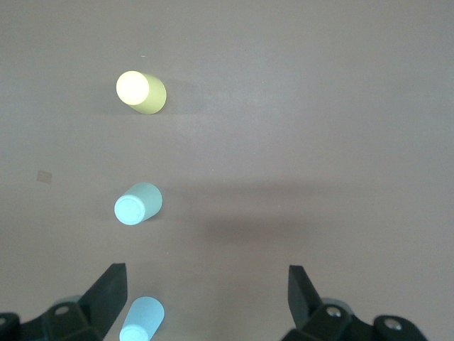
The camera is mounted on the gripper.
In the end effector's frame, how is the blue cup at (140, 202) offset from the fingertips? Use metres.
In the end effector's frame, the offset from the fingertips to the blue cup at (140, 202) is 0.142 metres to the left, 0.033 metres down and 0.323 metres forward.
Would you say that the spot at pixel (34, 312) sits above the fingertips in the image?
No.
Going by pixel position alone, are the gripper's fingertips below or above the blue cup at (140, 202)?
The gripper's fingertips appear below the blue cup at (140, 202) in the picture.
